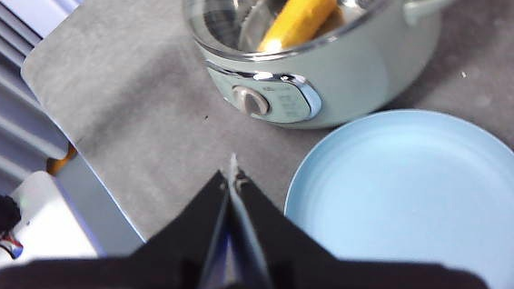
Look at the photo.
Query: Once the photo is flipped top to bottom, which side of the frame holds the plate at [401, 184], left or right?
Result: right
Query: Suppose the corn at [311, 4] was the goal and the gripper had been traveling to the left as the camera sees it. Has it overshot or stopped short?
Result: overshot
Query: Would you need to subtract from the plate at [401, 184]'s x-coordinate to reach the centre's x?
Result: yes
